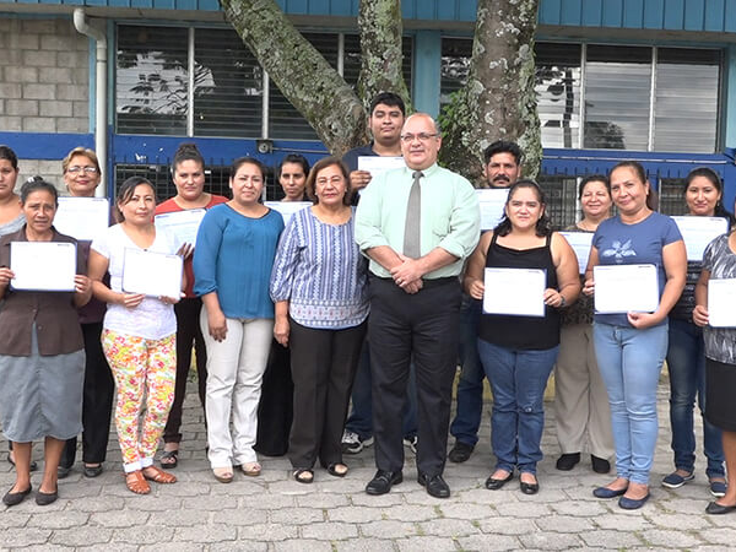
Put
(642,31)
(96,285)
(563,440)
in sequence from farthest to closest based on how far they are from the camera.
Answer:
(642,31) → (563,440) → (96,285)

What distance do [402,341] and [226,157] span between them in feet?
18.7

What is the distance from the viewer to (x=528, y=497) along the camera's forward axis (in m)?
4.37

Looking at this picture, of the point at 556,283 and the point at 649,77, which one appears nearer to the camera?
the point at 556,283

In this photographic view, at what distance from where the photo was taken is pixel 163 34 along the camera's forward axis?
30.8 ft

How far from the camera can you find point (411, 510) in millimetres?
4100

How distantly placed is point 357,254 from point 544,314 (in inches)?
42.2

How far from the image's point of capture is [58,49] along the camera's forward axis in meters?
9.07

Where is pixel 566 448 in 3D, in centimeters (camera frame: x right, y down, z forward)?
(121, 105, 485)

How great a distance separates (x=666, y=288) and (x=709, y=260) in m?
0.27

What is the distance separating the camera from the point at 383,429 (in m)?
4.42

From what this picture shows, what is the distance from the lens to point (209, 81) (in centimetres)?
952

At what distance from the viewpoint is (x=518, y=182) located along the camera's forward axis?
4406 millimetres

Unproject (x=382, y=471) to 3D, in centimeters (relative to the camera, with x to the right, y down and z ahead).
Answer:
(8, 110, 443)

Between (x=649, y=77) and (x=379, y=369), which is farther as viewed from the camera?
(x=649, y=77)

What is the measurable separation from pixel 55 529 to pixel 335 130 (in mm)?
3755

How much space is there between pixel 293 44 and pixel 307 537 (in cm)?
442

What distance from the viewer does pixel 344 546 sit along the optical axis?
3639mm

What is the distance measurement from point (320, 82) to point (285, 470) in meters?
3.31

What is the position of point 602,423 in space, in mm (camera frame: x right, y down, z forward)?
(1405, 886, 4772)

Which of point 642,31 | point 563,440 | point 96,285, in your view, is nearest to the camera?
point 96,285

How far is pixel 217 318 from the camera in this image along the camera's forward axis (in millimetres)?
4365

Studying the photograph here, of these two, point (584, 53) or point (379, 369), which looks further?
point (584, 53)
